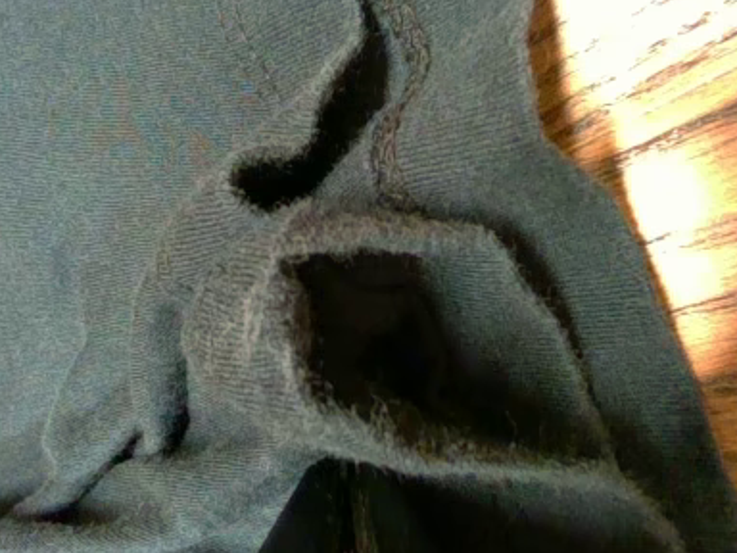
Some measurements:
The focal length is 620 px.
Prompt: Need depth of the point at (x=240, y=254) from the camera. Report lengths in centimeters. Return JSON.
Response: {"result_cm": 9.7}

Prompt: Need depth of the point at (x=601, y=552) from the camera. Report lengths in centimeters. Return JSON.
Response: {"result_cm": 8.7}

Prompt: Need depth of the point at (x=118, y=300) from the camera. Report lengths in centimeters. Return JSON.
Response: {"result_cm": 11.6}

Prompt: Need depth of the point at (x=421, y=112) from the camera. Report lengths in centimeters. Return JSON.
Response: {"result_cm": 8.2}

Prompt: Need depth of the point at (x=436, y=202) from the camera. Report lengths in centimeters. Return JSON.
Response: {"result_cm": 8.5}

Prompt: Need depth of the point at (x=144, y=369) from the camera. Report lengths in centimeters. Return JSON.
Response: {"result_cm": 11.3}

